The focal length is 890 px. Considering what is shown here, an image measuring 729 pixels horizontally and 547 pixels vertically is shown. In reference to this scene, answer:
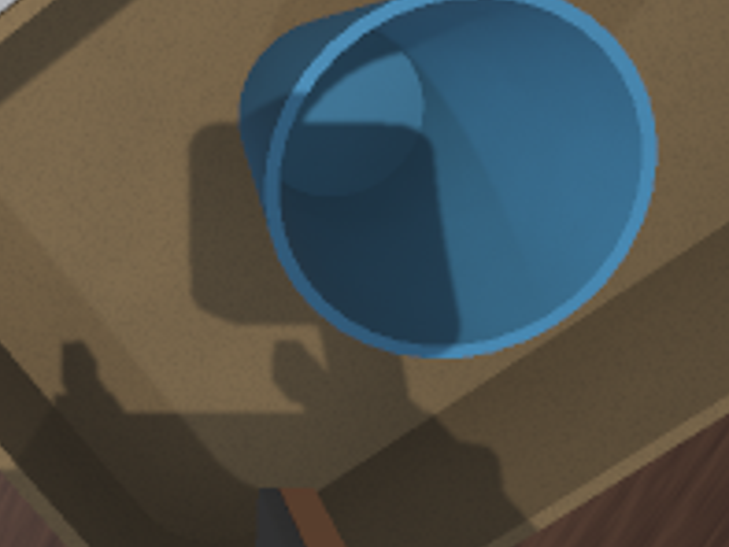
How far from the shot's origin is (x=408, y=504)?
0.302m

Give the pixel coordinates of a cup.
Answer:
(449, 164)

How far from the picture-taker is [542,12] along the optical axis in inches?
8.02

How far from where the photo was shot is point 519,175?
25.2 centimetres

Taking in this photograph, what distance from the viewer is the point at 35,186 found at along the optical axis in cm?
25.8
